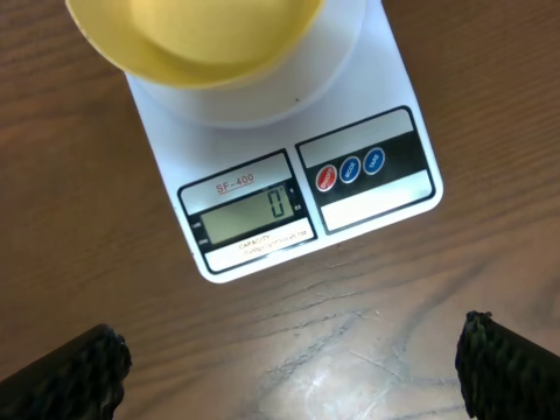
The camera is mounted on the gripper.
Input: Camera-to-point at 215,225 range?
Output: Depth: 22.3 centimeters.
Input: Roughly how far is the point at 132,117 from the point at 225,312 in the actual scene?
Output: roughly 13.8 centimeters
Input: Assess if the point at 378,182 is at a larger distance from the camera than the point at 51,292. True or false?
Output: False.
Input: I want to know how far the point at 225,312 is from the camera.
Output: 24.1 centimeters, roughly.
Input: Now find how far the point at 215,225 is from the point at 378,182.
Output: ~9.8 centimeters
